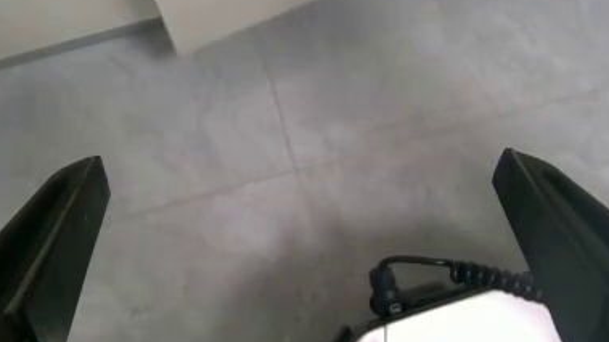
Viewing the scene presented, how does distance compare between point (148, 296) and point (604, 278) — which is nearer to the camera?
point (604, 278)

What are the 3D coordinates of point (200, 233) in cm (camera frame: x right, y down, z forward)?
(-14.3, 8.5, 70.3)

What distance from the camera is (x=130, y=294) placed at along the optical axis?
680 millimetres

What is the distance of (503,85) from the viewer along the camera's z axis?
77.7 centimetres

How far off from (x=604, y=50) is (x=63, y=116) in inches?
30.39

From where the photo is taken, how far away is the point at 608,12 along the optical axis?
79.7 cm

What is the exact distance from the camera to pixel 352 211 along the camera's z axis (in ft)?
2.380

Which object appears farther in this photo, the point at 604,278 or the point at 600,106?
the point at 600,106

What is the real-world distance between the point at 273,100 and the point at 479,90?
29.3cm

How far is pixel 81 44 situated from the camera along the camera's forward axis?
0.697 metres

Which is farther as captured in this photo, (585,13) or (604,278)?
(585,13)

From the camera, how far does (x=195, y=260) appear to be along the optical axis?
69.5cm

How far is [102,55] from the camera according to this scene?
27.83 inches

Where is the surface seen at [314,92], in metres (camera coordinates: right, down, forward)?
(0.011, -0.107, 0.732)

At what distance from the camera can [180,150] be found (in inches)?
28.12

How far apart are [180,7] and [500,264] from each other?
1.717 feet

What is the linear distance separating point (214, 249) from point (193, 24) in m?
0.291

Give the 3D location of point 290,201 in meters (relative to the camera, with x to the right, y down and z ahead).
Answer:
(-0.022, 0.042, 0.721)

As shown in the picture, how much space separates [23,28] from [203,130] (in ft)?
0.882

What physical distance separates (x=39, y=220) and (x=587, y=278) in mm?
118

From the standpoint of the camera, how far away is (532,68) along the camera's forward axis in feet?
2.576
